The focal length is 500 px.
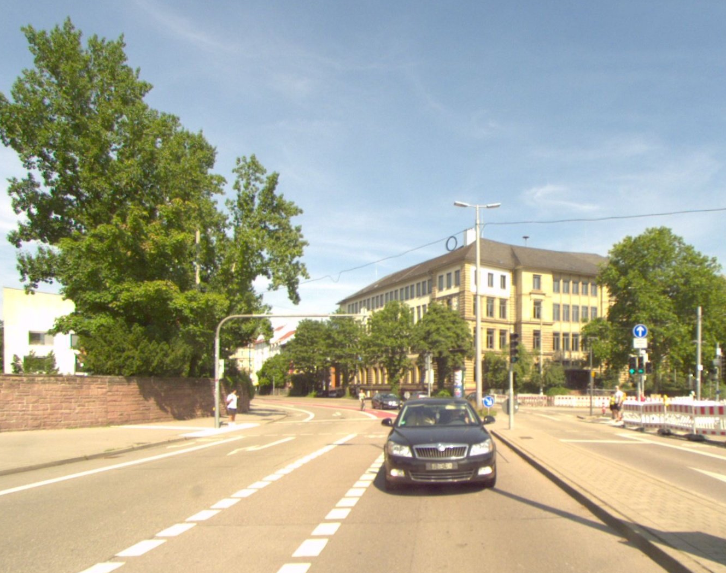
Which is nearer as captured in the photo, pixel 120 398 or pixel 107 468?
pixel 107 468

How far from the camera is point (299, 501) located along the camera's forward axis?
7494 millimetres

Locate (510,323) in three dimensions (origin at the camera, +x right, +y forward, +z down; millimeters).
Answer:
(22001, 71126, 5278)

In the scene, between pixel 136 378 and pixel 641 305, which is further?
pixel 641 305

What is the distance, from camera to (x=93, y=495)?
891cm

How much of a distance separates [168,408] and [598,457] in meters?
22.7

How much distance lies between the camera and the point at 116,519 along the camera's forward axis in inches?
277

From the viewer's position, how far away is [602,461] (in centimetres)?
998

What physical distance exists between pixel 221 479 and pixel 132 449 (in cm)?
709

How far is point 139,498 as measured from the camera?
843 centimetres

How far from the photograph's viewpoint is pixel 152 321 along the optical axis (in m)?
27.4

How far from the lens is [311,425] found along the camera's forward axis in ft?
81.7

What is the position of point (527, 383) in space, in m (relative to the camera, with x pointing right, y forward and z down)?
(21.10, 59.81, 11.96)

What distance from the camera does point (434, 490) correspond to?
303 inches

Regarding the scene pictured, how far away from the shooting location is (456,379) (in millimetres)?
59264

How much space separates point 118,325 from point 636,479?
80.7ft

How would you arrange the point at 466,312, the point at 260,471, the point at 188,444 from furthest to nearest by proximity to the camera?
the point at 466,312 > the point at 188,444 > the point at 260,471

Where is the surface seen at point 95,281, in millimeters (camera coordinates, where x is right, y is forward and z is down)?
(-12760, 27212, 78)

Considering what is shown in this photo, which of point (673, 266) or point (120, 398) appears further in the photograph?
point (673, 266)

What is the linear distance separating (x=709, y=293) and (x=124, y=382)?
5501cm

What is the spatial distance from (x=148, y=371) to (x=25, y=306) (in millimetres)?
60279

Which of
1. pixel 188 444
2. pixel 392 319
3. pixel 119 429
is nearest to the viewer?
pixel 188 444

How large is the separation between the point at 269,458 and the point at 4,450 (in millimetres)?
8102
